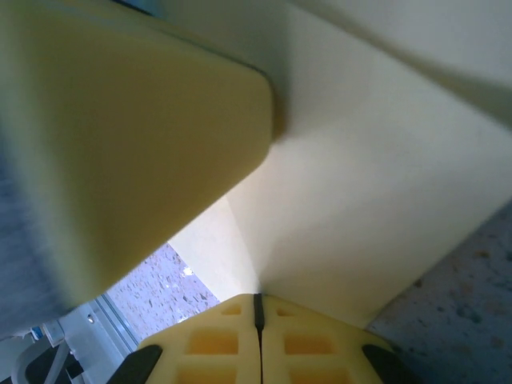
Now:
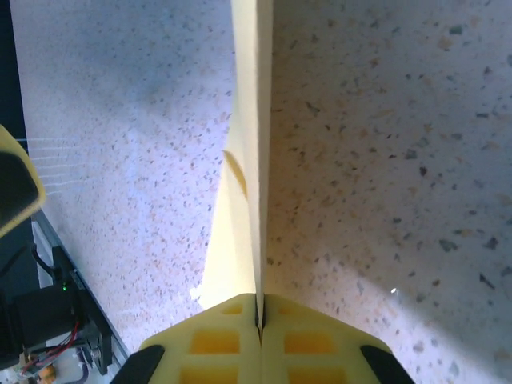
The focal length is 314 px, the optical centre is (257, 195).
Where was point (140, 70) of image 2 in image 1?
out of view
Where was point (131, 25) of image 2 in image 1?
out of view
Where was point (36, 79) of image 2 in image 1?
out of view
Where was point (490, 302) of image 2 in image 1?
out of view
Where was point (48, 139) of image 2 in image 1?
out of view
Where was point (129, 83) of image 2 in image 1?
out of view
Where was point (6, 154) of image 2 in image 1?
moved
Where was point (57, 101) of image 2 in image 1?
out of view
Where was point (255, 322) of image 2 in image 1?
on the gripper
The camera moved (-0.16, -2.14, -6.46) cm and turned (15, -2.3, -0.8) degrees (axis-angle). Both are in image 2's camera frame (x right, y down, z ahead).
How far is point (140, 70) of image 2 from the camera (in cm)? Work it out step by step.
Same point in image 1: out of view, so can't triangulate
Estimated depth ~ 19.6 cm
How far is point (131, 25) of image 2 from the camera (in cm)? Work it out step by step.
Same point in image 1: out of view, so can't triangulate
Estimated depth ~ 19.5 cm
